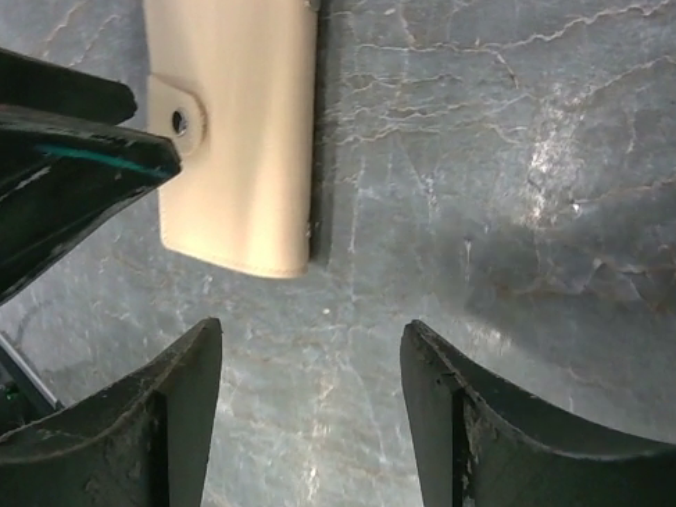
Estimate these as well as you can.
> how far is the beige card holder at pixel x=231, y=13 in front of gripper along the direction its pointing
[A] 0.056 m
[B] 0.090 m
B
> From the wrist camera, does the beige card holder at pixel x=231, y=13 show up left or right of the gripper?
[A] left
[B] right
A
